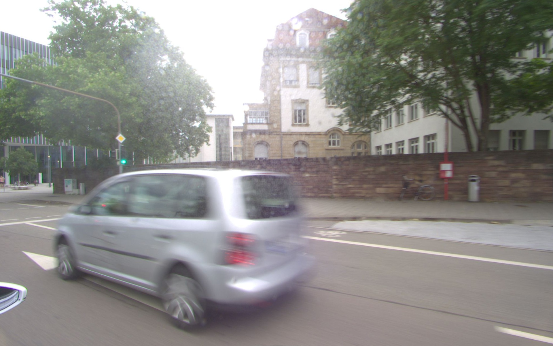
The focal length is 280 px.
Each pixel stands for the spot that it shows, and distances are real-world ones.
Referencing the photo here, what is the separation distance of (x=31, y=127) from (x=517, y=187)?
33214 mm

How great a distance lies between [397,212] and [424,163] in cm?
460

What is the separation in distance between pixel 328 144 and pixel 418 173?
64.5ft

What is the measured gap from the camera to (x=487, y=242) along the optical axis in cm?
704

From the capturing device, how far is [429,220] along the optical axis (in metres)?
9.68

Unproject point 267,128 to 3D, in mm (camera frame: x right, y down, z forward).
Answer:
(-1135, -5572, 32889)

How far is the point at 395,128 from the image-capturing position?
92.5ft

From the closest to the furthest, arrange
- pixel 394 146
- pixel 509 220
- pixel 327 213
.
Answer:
pixel 327 213 < pixel 509 220 < pixel 394 146

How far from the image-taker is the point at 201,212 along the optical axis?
158 inches

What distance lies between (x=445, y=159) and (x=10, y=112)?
27540 millimetres

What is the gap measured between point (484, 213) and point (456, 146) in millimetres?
11972

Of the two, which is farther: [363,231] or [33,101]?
[33,101]

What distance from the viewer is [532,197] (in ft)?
41.1

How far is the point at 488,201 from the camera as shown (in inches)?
503

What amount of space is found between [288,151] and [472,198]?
2201cm

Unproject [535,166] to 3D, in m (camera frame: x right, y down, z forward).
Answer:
(11.42, -0.49, 12.46)

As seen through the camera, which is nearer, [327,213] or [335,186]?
[327,213]

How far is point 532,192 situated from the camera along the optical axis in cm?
1252

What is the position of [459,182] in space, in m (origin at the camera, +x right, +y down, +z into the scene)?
(8.72, 0.20, 13.46)

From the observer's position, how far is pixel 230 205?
9.97ft

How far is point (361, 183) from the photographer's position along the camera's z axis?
1517cm

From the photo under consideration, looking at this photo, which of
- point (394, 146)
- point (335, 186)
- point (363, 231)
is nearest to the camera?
point (363, 231)

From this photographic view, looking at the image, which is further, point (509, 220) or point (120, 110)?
point (120, 110)
